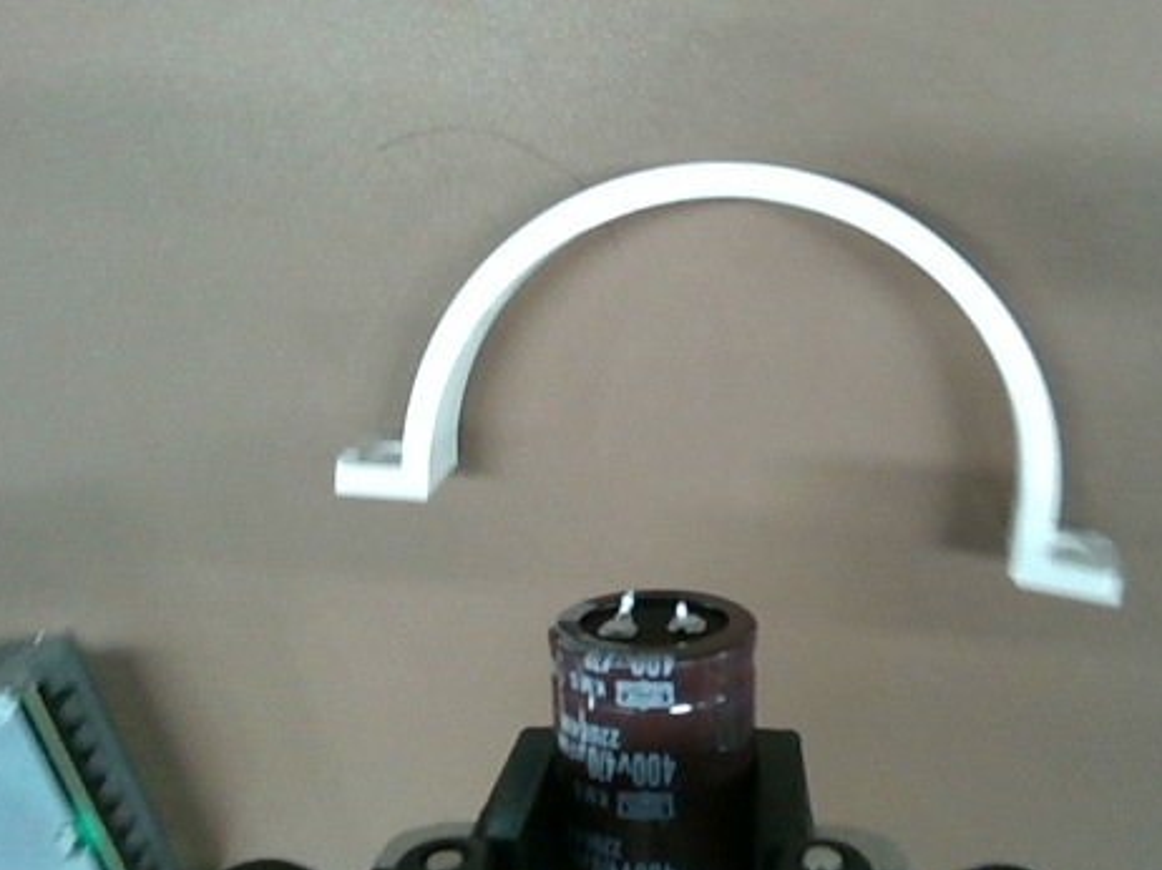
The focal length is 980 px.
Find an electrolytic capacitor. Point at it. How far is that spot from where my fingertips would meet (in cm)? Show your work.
Where the fingertips would meet: pixel (656, 819), depth: about 16.4 cm
Electrolytic capacitor: pixel (650, 665), depth: about 12.9 cm
Ahead = object depth - fingertip depth = 12.9 - 16.4 = -3.5 cm
Right of the fingertips: about 0.1 cm
Down from the fingertips: about -3.4 cm
Total distance = sqrt(ahead^2 + right^2 + down^2) = sqrt((-3.5)^2 + 0.1^2 + (-3.4)^2) = 4.9 cm
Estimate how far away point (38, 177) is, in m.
0.255
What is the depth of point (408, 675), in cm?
29.4
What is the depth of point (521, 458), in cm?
26.7
